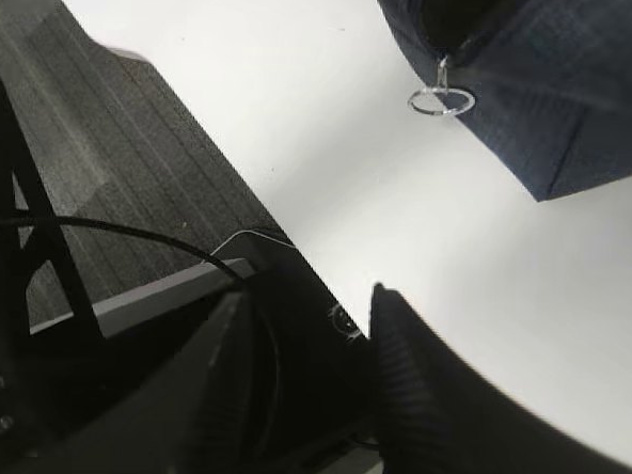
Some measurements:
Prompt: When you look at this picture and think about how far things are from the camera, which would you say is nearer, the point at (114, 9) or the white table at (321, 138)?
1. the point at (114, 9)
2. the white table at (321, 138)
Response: 2. the white table at (321, 138)

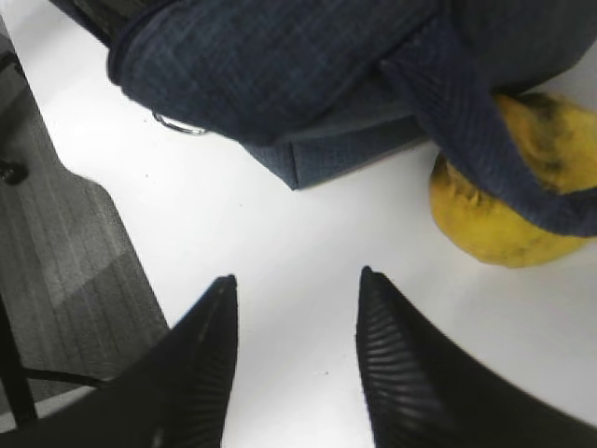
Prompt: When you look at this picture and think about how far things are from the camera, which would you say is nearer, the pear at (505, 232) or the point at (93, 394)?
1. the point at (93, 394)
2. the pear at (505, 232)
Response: 1. the point at (93, 394)

